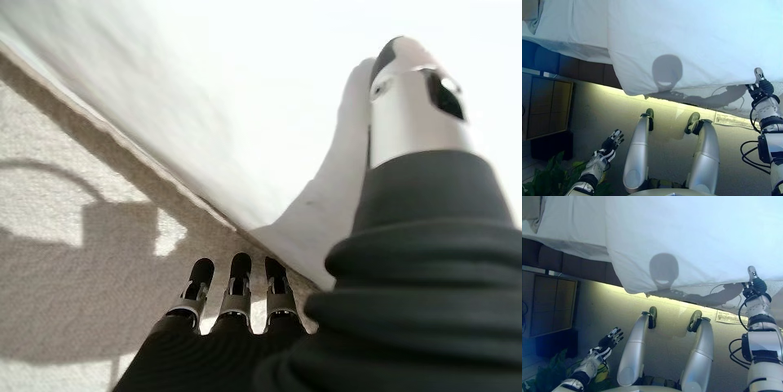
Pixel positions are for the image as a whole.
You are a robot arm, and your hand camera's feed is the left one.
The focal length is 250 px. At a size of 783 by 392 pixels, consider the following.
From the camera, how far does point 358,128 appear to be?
11.1 centimetres

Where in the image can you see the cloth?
[204,97]

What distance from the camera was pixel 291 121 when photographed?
0.353 feet
